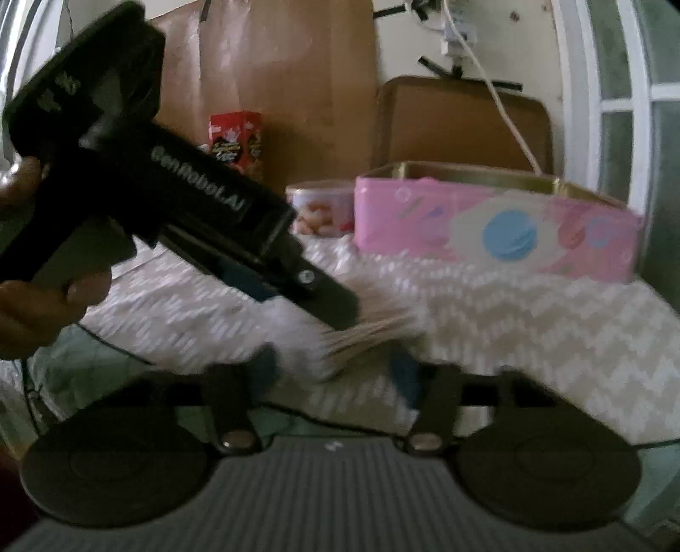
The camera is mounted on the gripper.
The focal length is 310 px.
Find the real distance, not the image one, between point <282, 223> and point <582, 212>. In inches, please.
10.2

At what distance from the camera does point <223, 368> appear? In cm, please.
8.5

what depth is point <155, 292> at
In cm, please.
22.2

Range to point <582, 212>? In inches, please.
8.0

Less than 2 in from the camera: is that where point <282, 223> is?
No

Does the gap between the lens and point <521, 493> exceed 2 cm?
Yes

